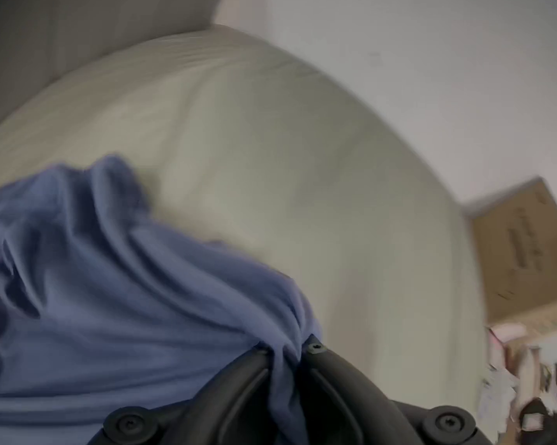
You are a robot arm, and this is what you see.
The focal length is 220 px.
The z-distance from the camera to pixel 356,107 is 67.0 centimeters.
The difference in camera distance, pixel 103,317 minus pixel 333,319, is -12.8 centimeters.
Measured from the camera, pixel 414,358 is 30.2 centimeters away.
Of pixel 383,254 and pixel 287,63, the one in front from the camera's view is pixel 383,254.
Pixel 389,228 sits 41.8 centimeters from the camera.
